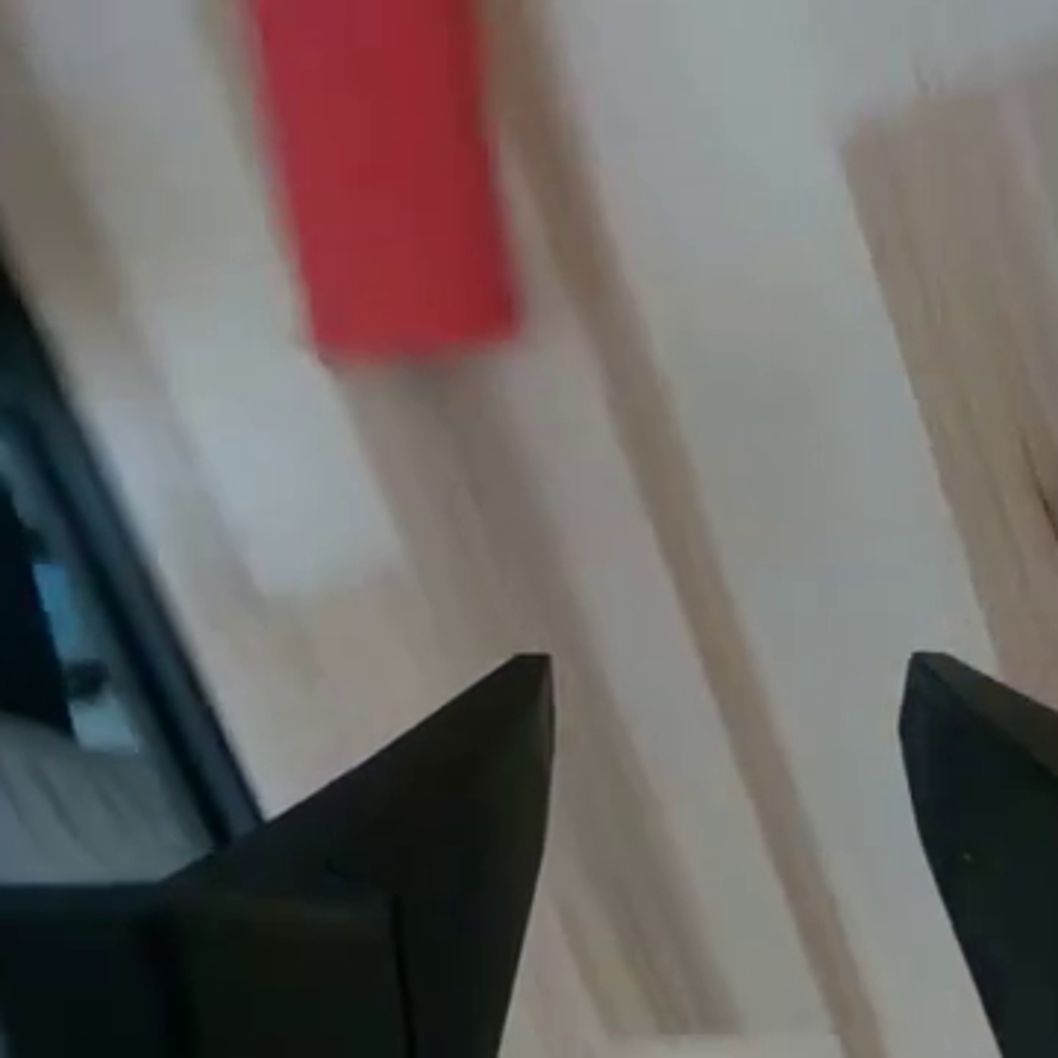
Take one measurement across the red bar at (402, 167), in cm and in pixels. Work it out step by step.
Real span: about 2.9 cm
Endpoints: (284, 186), (493, 154)
Span in the image = sqrt((493 - 284)^2 + (186 - 154)^2) = 211 px
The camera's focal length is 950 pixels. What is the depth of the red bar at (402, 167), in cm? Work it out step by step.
Depth = focal length * real span / span in the image = 950 * 2.9 / 211 = 13.1 cm
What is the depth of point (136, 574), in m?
0.178
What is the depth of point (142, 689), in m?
0.186
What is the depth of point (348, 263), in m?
0.132
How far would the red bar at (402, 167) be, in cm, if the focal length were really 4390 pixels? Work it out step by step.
Depth = focal length * real span / span in the image = 4390 * 2.9 / 211 = 60.3 cm
